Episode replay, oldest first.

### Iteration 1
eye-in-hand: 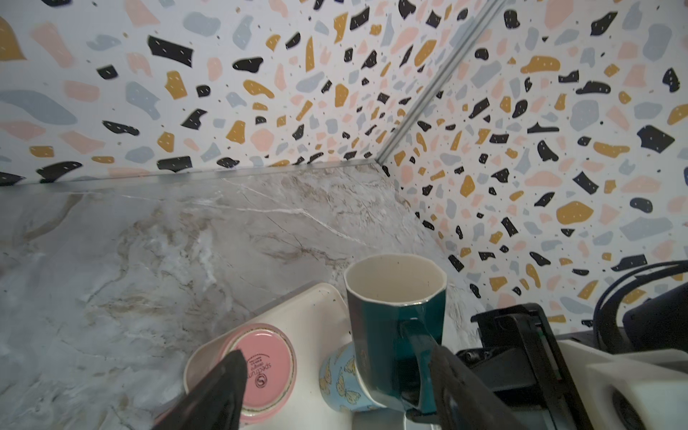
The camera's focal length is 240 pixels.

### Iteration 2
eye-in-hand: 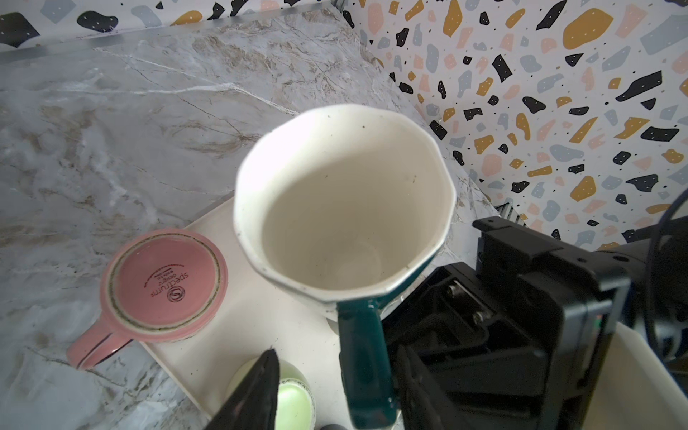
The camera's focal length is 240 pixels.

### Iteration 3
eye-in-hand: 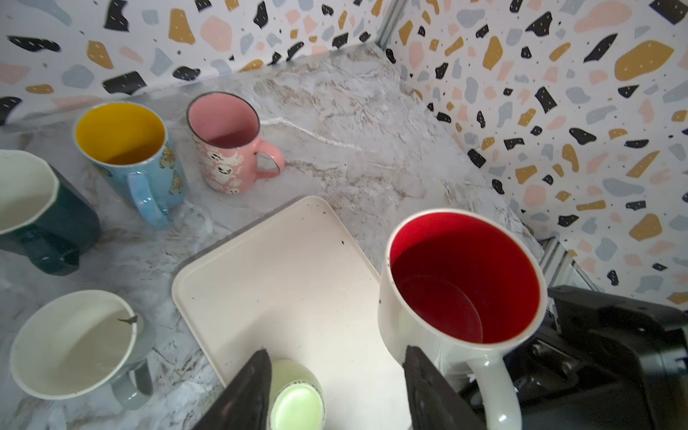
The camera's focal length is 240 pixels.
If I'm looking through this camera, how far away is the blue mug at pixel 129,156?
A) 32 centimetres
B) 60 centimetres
A)
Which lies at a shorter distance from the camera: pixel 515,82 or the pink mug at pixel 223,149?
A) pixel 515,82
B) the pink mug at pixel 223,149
B)
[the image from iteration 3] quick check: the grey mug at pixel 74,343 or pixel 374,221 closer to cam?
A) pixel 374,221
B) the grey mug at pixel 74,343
B)
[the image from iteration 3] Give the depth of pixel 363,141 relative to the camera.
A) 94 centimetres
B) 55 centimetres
B)
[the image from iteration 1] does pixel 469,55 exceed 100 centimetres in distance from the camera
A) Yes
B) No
B)
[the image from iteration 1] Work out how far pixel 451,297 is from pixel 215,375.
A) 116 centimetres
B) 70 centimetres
B)
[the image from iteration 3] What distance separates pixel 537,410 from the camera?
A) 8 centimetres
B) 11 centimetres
B)
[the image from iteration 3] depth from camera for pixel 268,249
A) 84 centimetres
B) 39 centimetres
B)
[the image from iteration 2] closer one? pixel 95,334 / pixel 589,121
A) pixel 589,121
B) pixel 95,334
B)
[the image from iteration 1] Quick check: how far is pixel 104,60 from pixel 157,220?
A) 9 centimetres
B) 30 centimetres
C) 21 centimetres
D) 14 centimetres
C)
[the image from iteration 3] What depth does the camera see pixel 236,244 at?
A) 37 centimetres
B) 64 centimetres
A)
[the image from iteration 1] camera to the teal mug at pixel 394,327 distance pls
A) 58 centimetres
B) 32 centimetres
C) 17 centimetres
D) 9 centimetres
C)
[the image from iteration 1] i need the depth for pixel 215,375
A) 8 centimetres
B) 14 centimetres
A)
